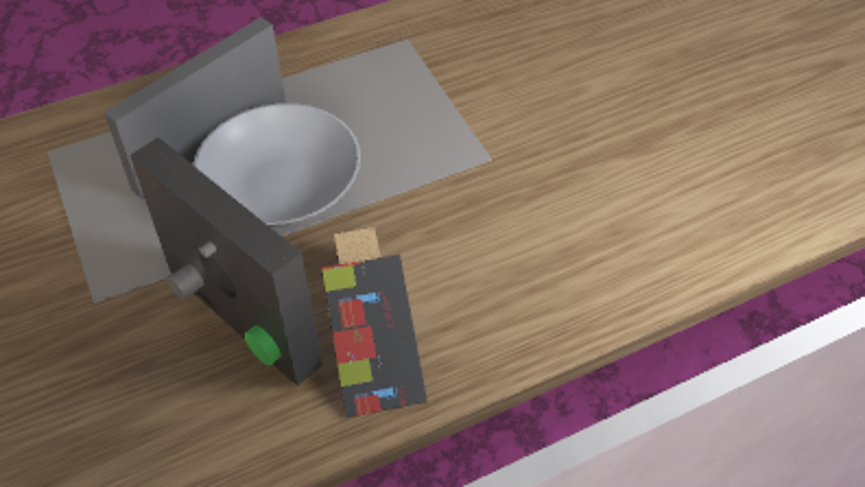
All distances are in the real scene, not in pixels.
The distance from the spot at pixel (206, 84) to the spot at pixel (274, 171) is 0.12 m.
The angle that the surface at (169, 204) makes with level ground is 89 deg.
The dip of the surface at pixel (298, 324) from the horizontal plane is 90 deg.
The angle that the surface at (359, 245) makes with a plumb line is 90 deg.
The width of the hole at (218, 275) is 0.05 m.
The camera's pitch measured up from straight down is 39 deg.
